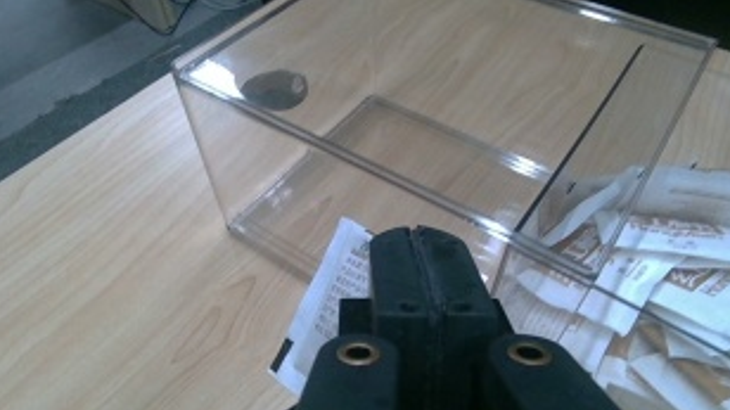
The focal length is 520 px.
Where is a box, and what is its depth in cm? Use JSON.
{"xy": [427, 88], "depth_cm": 35.0}
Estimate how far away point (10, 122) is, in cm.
130.8
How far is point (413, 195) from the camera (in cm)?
17.7
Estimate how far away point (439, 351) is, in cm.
8.1
